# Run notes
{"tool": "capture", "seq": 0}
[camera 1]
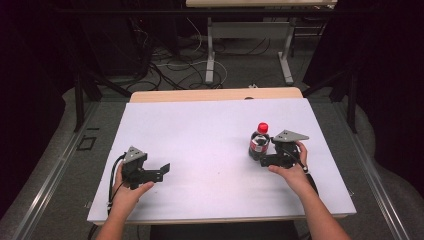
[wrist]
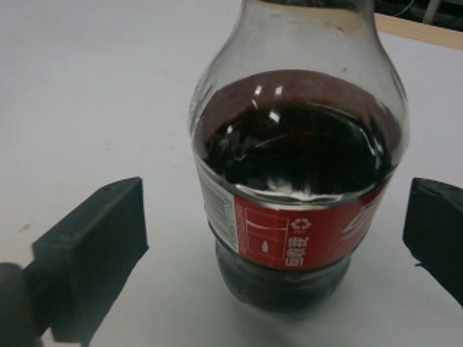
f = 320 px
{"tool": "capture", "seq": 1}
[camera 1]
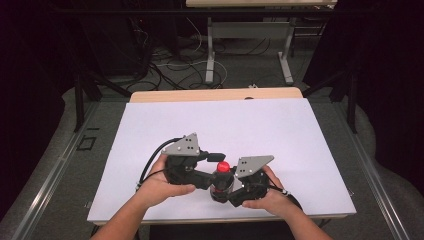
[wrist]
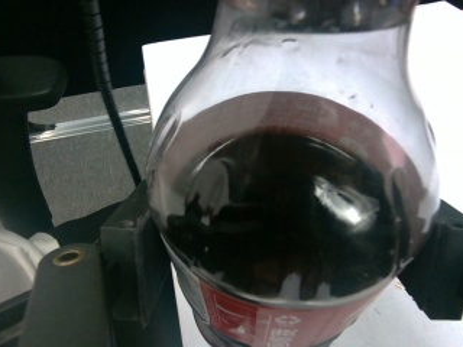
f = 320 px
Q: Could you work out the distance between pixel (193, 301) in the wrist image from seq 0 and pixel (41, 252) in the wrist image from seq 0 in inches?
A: 4.3
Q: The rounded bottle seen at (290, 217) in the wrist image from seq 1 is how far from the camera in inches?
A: 2.3
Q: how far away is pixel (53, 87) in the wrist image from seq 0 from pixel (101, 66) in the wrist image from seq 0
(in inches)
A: 2.1
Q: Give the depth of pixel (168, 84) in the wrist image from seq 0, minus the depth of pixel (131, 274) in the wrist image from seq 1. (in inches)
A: 8.8
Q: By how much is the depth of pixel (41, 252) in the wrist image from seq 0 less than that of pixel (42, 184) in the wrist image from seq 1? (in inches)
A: 42.9
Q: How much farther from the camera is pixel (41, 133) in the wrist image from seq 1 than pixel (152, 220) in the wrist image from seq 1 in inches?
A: 49.4
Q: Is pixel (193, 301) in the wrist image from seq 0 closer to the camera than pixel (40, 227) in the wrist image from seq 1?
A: Yes.
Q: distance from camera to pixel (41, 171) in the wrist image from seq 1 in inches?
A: 47.1
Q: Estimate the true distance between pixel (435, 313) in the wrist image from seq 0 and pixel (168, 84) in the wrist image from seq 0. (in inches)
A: 10.4
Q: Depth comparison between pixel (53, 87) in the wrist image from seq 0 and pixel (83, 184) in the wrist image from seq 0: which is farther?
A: pixel (53, 87) in the wrist image from seq 0
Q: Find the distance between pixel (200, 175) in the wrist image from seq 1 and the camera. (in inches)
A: 2.5
